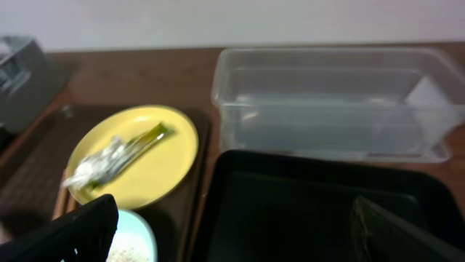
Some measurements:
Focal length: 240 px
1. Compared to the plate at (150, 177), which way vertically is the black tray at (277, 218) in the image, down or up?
down
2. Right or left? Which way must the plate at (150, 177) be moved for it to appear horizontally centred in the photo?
right
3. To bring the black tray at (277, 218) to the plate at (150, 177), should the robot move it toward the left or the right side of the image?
left
